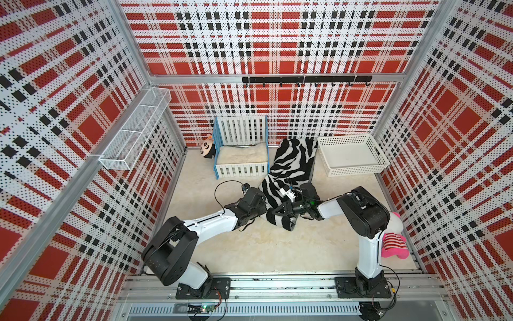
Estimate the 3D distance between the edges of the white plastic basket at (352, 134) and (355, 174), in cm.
28.2
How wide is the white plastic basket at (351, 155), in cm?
36.4
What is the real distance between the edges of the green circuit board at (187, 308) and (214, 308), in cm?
12.2
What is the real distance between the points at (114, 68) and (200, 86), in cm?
33.8
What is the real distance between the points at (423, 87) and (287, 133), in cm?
68.4
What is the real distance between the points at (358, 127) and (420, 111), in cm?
33.8
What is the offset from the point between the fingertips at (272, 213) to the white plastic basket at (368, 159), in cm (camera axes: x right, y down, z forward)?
58.2, -26.0, 27.4
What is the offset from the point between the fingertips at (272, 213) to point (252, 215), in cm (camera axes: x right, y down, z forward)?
-7.9, -3.5, -17.7
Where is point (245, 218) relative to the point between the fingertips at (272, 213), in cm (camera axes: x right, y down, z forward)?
-9.7, -4.2, -25.5
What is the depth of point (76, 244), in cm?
58.0
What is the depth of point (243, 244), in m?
0.860
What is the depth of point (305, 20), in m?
0.758
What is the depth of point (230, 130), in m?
1.162
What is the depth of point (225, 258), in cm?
83.4
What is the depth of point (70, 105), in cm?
56.7
